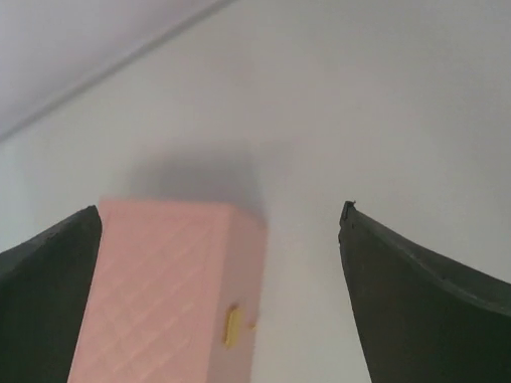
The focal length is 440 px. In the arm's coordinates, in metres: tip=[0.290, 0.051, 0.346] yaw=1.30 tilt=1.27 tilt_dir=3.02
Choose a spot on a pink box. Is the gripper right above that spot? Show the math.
Pink box: at (167, 332)
Where the gripper would land: (362, 287)
Error right in the picture ≈ -0.167 m
Error up in the picture ≈ -0.042 m
Picture right, in the arm's axes = (cos(yaw), sin(yaw)) = (cos(1.30), sin(1.30)) = (0.267, 0.964)
Picture up, in the arm's axes = (-sin(yaw), cos(yaw)) = (-0.964, 0.267)
Move = error right × picture right + error up × picture up = -0.167 × (0.267, 0.964) + (-0.042) × (-0.964, 0.267) = (-0.004, -0.172) m
Goal = tip + move = (0.290, 0.051) + (-0.004, -0.172) = (0.286, -0.121) m
Distance to move = √((-0.004)² + (-0.172)²) = 0.172 m
Lined up (within 0.02 m)? 0.172 ≥ 0.02, so no
